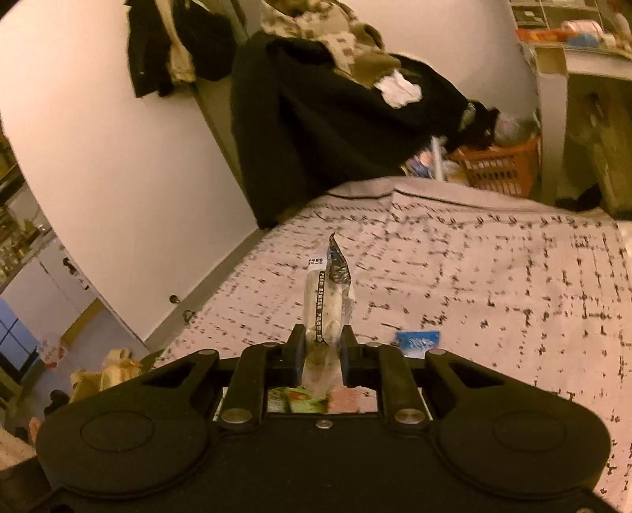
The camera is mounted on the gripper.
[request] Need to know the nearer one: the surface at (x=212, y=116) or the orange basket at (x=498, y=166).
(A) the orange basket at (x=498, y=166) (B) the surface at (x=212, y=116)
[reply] (A)
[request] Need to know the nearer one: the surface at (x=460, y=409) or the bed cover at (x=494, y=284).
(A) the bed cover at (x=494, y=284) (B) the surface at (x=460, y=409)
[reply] (B)
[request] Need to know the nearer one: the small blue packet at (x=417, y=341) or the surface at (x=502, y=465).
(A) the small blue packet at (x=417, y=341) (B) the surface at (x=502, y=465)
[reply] (B)
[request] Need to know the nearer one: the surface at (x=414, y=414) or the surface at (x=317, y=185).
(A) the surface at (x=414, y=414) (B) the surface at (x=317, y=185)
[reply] (A)
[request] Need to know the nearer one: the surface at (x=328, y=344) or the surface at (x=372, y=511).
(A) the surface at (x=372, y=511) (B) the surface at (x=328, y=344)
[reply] (A)
